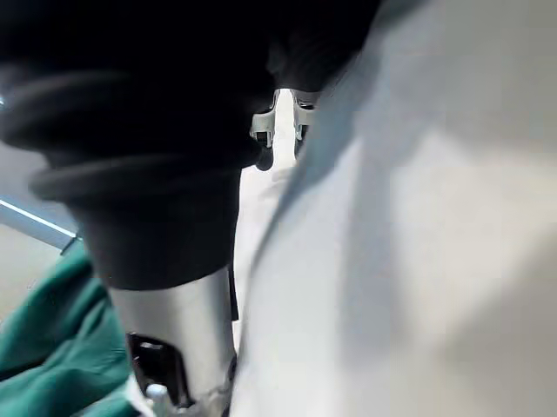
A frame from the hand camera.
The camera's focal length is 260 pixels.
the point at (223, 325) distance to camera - 6.1 cm.
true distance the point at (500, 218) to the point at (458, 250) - 0.8 cm.
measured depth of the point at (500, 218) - 4.4 cm.
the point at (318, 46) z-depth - 5.7 cm.
